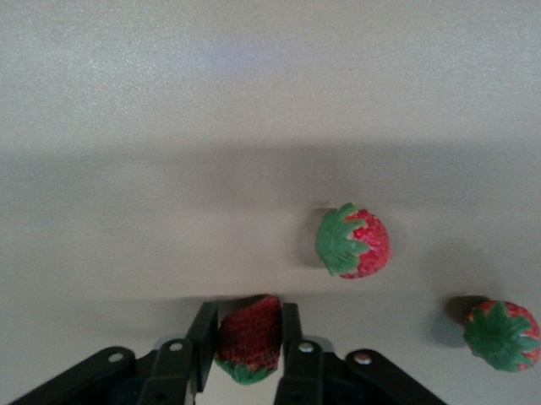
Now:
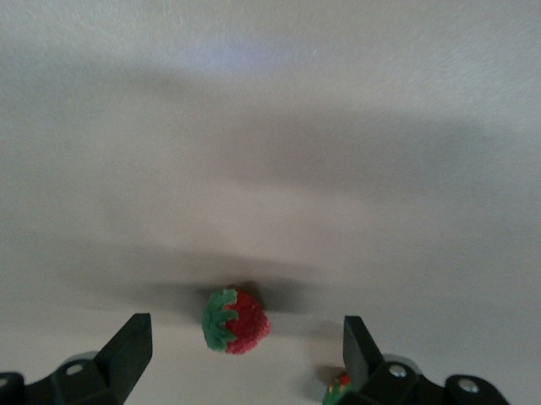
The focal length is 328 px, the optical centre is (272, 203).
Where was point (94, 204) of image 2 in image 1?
[178, 135]
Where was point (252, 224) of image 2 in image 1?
[353, 129]
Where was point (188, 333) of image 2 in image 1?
[294, 281]
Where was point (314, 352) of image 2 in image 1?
[440, 281]
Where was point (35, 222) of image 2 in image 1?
[116, 169]
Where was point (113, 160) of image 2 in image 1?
[196, 78]
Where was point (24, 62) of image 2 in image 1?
out of view
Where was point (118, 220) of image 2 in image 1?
[206, 150]
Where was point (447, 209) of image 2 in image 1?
out of view
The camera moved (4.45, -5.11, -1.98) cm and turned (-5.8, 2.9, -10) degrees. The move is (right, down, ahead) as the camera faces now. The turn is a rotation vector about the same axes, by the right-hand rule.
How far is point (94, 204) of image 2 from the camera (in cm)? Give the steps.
In image 1: (178, 135)
Lens distortion: small
Without the rotation = (178, 135) rotated by (5.8, -2.9, 10) degrees = (174, 81)
Shift in y = 81 - 204 = -123 px
Pixels from centre = 81 - 203 = -122 px
Depth = (focal length * move down - pixels from centre * move ahead) / shift = (328 * (-5.11) - (-122) * (-1.98)) / (-123) = (-1676.08 - 241.56) / (-123) = -1917.64 / (-123) = 15.6 cm
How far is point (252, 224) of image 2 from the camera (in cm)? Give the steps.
In image 1: (353, 129)
Lens distortion: small
Without the rotation = (353, 129) rotated by (5.8, -2.9, 10) degrees = (352, 109)
Shift in y = 109 - 224 = -115 px
Pixels from centre = 109 - 203 = -94 px
Depth = (focal length * move down - pixels from centre * move ahead) / shift = (328 * (-5.11) - (-94) * (-1.98)) / (-115) = (-1676.08 - 186.12) / (-115) = -1862.2 / (-115) = 16.2 cm
